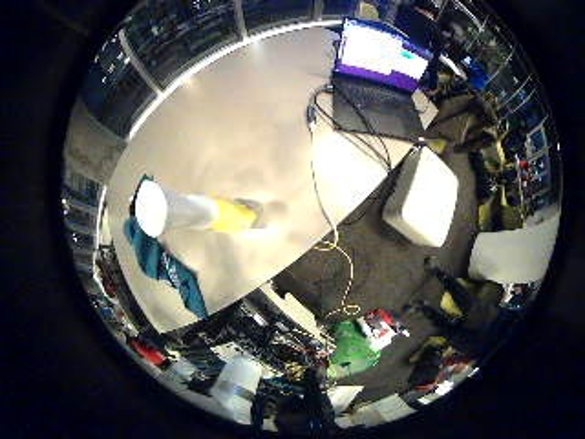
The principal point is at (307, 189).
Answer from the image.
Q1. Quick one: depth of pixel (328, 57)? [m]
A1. About 0.502 m from the camera.

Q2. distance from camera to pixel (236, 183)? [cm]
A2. I'd estimate 34.1 cm.

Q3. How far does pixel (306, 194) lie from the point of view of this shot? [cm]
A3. The camera is 34.4 cm from pixel (306, 194).

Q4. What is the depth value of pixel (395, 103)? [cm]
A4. 43.6 cm.

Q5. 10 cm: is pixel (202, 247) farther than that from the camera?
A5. Yes

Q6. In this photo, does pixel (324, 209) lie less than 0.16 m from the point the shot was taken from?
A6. No

